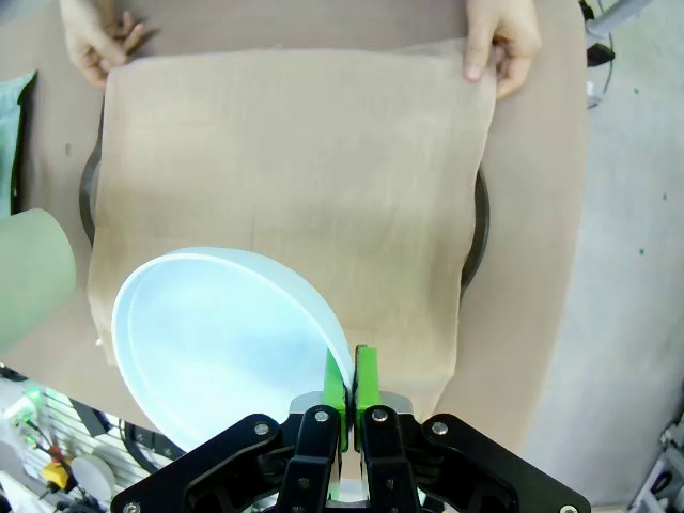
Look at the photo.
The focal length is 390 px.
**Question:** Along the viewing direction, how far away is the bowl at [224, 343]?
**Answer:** The bowl at [224, 343] sits about 0.167 metres away.

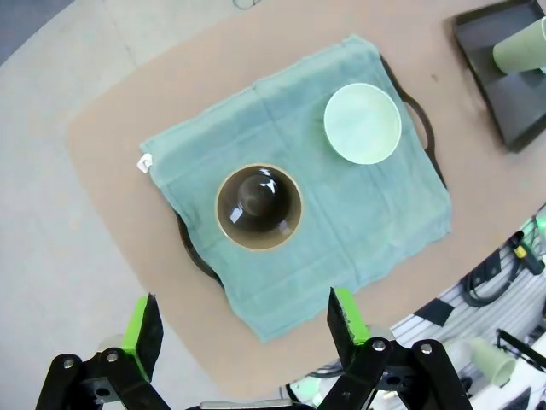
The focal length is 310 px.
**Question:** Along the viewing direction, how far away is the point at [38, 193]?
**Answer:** The point at [38, 193] sits about 1.177 metres away.

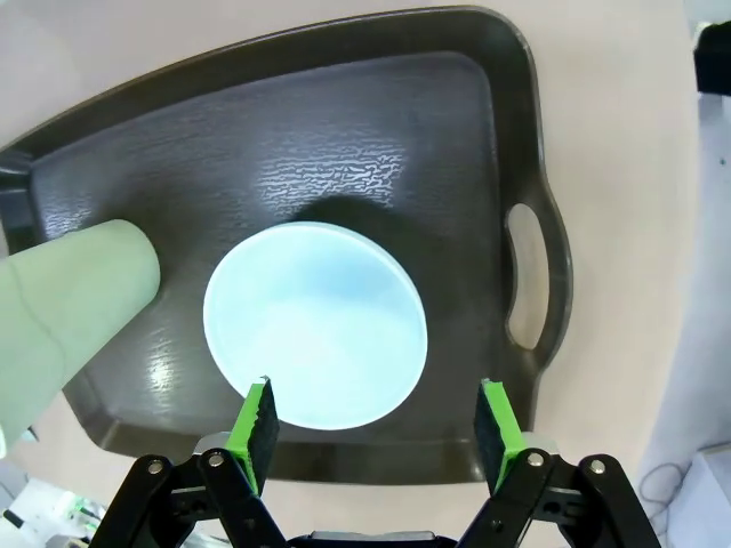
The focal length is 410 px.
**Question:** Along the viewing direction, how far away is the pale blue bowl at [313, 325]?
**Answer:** The pale blue bowl at [313, 325] sits about 0.198 metres away.

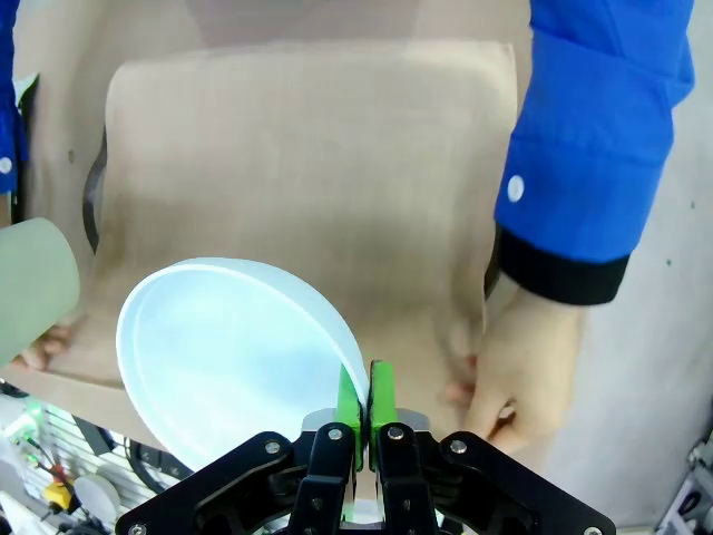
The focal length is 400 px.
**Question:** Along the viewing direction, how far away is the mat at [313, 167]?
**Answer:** The mat at [313, 167] sits about 0.351 metres away.

